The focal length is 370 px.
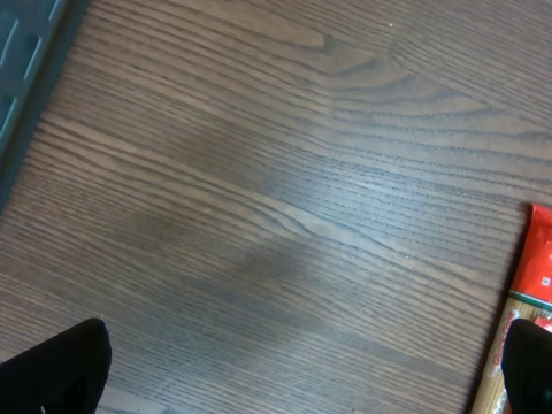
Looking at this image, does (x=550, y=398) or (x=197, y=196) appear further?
(x=197, y=196)

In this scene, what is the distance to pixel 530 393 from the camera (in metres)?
0.078

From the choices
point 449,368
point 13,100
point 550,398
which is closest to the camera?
point 550,398

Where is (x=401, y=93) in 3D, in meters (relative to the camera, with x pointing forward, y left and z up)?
(0.266, -0.092, 0.082)

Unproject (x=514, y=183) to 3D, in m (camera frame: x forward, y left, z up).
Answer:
(0.266, -0.178, 0.018)

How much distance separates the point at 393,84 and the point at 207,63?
134 millimetres

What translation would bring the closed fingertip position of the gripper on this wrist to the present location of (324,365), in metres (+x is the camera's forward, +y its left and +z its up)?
(0.169, -0.030, -0.079)

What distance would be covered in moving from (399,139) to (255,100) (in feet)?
0.350

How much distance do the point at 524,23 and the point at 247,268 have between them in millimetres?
275

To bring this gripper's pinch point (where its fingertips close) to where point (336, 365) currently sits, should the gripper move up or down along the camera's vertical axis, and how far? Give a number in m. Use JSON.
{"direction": "down", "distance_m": 0.079}

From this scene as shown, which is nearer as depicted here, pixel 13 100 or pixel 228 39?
pixel 13 100

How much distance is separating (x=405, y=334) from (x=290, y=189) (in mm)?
134

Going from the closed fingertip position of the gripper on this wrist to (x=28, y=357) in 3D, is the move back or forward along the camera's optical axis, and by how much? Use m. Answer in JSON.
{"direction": "back", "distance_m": 0.021}

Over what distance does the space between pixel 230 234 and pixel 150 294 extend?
6.9 centimetres

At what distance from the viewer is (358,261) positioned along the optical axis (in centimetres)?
26.4

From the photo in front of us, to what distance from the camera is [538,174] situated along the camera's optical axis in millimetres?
266

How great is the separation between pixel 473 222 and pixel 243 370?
0.198m

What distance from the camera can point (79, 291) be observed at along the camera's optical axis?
26.4 cm

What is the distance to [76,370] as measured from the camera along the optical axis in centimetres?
8.1

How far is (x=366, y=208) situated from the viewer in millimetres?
265

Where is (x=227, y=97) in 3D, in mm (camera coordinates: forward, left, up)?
(265, 34, 77)

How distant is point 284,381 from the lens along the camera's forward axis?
0.865ft

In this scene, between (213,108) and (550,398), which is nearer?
(550,398)

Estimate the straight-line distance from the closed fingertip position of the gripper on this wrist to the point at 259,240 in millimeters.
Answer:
170

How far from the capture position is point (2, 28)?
0.202m

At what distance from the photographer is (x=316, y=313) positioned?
26.4 cm

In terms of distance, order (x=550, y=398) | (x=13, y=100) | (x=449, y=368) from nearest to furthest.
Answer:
(x=550, y=398) < (x=13, y=100) < (x=449, y=368)
